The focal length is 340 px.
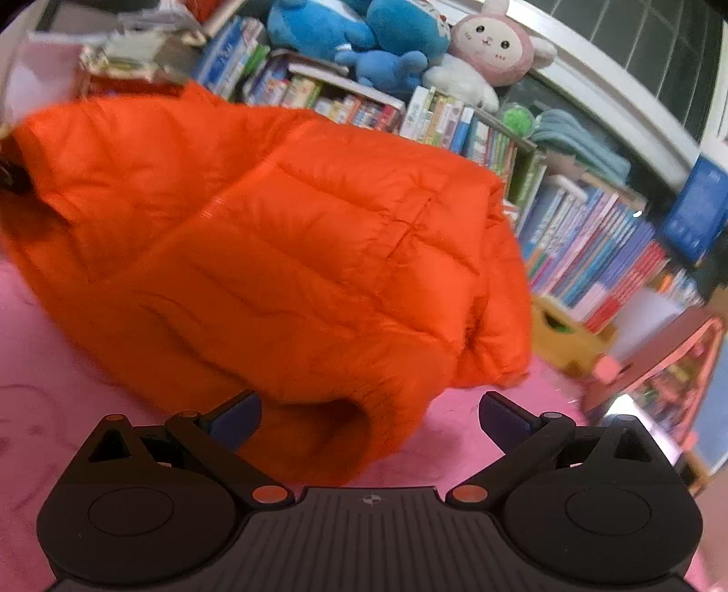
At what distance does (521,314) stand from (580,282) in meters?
0.333

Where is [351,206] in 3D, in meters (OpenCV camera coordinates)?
(-0.014, -0.076, 0.229)

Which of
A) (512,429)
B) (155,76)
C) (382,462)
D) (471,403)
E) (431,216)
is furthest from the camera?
(155,76)

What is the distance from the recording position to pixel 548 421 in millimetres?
87

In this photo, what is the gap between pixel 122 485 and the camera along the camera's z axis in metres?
0.048

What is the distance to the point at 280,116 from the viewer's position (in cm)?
25.9

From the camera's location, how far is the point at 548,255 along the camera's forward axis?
48.1 cm

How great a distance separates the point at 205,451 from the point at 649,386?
495 millimetres

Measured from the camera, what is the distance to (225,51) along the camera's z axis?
0.392 metres

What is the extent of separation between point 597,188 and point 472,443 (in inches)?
18.15

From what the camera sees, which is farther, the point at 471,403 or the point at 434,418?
the point at 471,403

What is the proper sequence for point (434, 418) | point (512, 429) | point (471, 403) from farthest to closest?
point (471, 403)
point (434, 418)
point (512, 429)

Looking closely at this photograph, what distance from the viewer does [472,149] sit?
1.600 ft

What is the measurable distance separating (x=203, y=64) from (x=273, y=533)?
62.5 centimetres

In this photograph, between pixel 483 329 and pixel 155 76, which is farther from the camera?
pixel 155 76

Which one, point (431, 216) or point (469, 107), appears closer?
point (431, 216)

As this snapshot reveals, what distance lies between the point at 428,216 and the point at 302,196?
89 millimetres

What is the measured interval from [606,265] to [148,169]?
2.100 ft

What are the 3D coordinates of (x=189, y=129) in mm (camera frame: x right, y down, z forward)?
(-142, -145, 211)

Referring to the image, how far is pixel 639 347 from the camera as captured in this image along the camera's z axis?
42.0 centimetres

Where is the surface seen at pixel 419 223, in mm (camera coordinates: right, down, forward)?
(31, -60, 218)

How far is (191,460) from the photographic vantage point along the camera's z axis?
6.8cm

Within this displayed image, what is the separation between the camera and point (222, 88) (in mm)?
424
